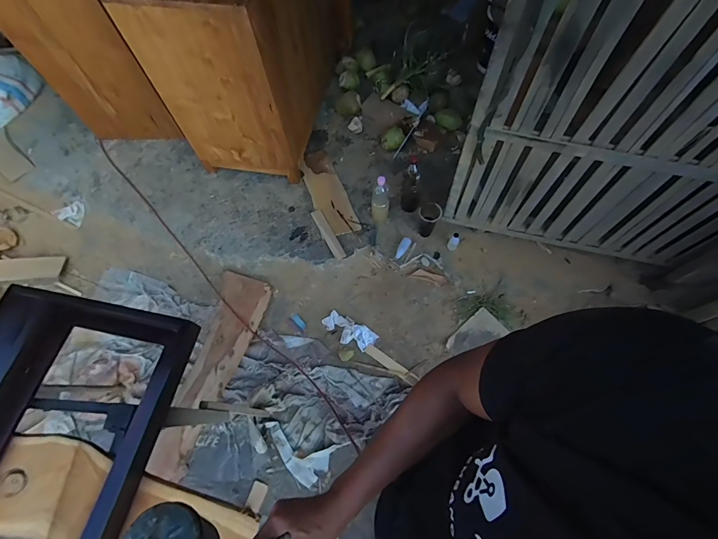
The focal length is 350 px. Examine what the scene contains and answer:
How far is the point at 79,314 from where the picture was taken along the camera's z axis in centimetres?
79.0

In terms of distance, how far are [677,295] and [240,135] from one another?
1786 mm

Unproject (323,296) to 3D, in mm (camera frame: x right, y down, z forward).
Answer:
(-160, 121, 1589)

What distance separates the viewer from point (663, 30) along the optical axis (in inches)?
31.44

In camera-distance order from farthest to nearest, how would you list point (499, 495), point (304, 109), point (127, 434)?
1. point (304, 109)
2. point (127, 434)
3. point (499, 495)

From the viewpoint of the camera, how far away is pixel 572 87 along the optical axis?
3.077 ft

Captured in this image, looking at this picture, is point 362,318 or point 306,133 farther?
point 306,133

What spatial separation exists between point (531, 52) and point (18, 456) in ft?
4.66

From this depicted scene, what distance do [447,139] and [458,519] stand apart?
1.79 meters

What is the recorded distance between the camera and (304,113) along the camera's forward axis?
1673mm

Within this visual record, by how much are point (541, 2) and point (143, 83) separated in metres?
1.64

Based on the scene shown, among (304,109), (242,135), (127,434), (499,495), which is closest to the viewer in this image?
(499,495)

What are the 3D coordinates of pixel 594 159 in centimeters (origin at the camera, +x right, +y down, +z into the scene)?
(71.5, -33.4, 107.3)

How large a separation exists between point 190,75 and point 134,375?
1.22 meters

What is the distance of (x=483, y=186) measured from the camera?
51.92 inches

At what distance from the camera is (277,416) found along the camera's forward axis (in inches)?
55.89

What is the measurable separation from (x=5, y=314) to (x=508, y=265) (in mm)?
1607

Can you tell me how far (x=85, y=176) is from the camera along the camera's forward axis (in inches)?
71.24

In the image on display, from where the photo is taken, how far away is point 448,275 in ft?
5.03

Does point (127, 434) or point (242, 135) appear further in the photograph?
point (242, 135)

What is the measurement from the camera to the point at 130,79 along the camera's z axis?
5.235 ft

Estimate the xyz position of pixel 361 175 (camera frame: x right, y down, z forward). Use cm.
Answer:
(1.4, -46.7, 176.6)

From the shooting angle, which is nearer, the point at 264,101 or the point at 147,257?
the point at 264,101
